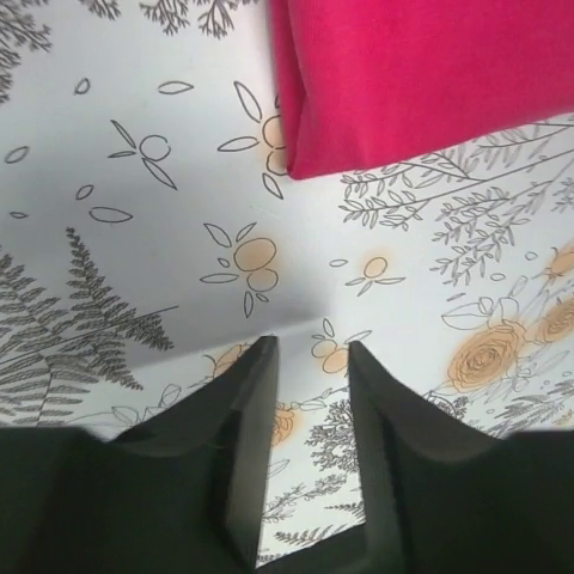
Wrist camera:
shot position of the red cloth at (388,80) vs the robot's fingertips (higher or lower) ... higher
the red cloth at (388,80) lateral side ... right
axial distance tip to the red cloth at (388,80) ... 2.7 centimeters
